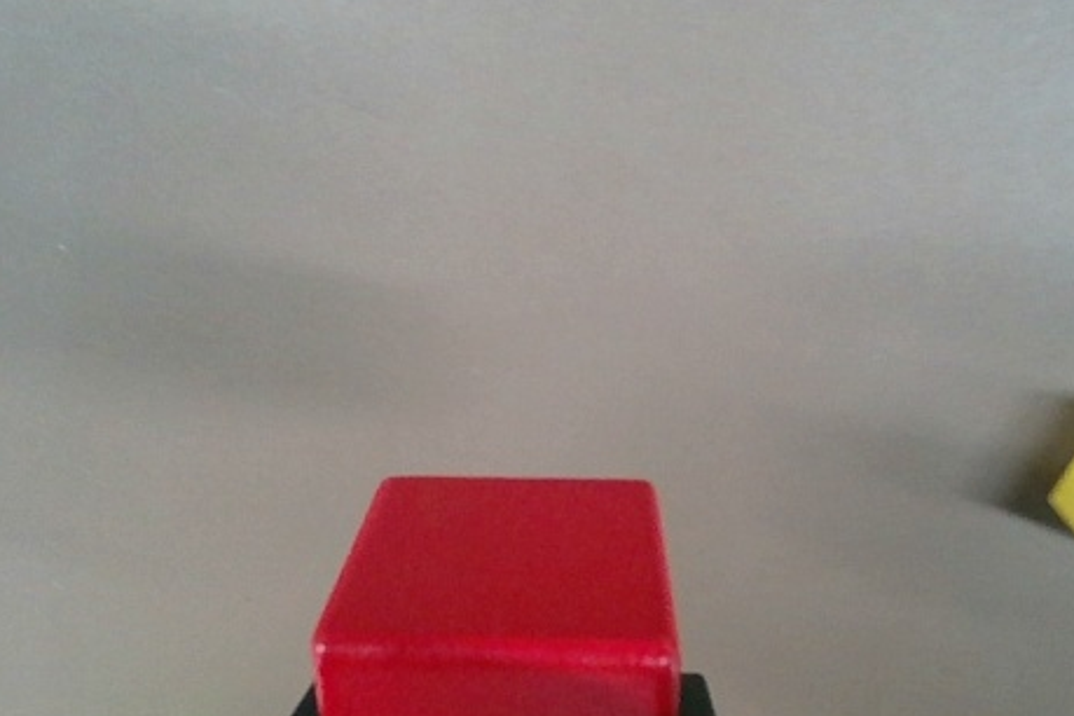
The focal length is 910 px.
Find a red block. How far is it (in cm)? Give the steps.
Location: (494, 637)
Edge pixels: (318, 685), (676, 691)
Size in the image = sqrt((676 - 318)^2 + (691 - 685)^2) = 358 px
Actual size ≈ 4.8 cm
Depth = focal length * actual size / size in the image = 910 * 4.8 / 358 = 12.2 cm
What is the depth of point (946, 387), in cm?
34.5
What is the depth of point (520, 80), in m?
0.325
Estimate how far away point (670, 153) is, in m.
0.328
